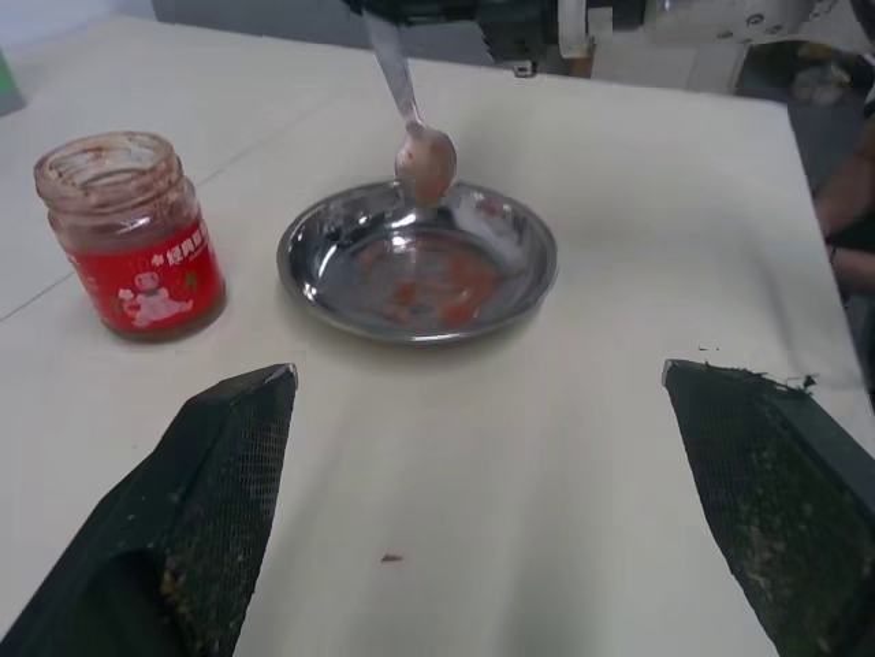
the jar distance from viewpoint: 0.222m
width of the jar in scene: 0.057m
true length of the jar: 0.092m
